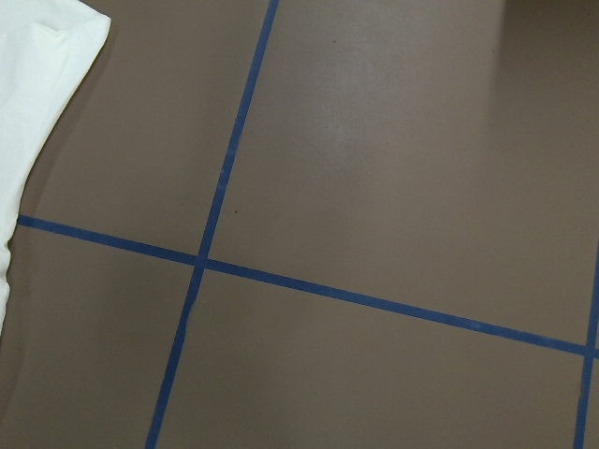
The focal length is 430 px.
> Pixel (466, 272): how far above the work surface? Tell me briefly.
Pixel (466, 272) is 0 mm above the work surface.
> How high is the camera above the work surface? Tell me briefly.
The lens's height over the work surface is 432 mm.
